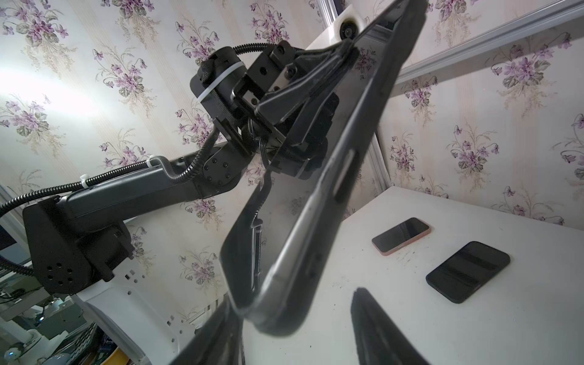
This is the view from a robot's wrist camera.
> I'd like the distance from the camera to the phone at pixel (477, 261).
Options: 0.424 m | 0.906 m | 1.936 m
0.424 m
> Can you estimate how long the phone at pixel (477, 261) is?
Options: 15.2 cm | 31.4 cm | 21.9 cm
15.2 cm
